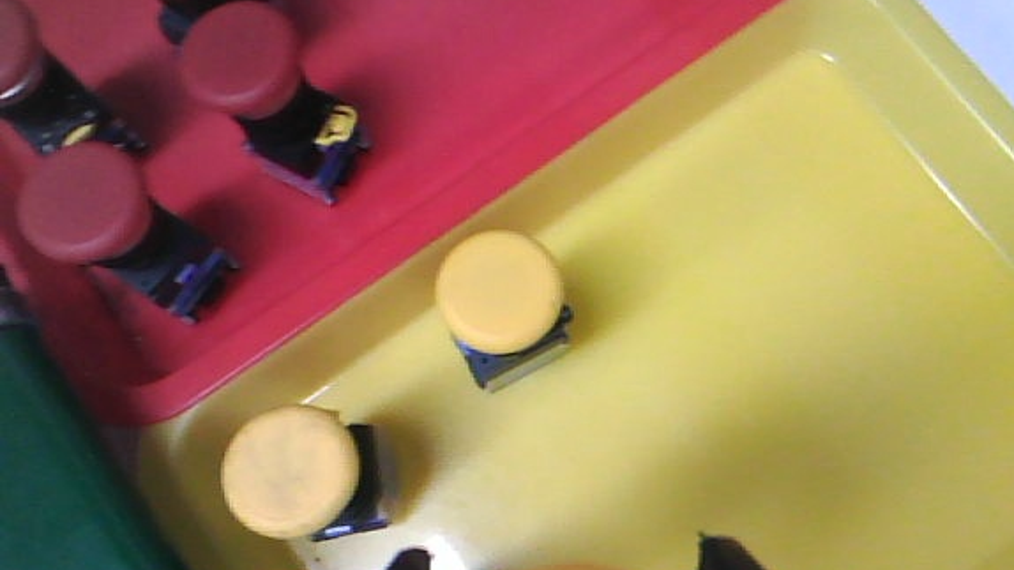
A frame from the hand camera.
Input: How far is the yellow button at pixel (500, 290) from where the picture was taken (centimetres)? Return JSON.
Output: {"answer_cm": 25.8}
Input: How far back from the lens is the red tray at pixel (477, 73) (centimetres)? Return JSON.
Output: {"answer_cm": 35.4}
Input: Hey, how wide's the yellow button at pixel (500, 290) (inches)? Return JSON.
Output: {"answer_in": 1.4}
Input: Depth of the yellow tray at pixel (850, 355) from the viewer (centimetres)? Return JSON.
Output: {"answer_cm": 32.7}
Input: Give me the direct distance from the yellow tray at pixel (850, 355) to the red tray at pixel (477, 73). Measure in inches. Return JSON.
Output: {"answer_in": 7.3}
